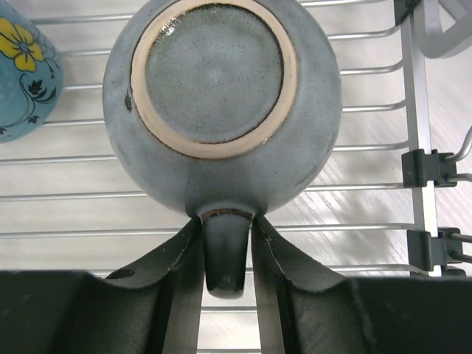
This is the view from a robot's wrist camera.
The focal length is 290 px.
Which horizontal direction in the frame leads the light blue cup seen at (22,66) to the dish rack seen at (369,178)?
right
The dish rack seen at (369,178) remains still. In the picture, must the light blue cup seen at (22,66) travel down or up to get to it?
down
In the wrist camera image, does the light blue cup seen at (22,66) need to be moved right or left to be at the grey mug seen at (214,74)?
right
The dish rack seen at (369,178) stays where it is. Does the grey mug seen at (214,74) need to move up or down in the image to get there?
down
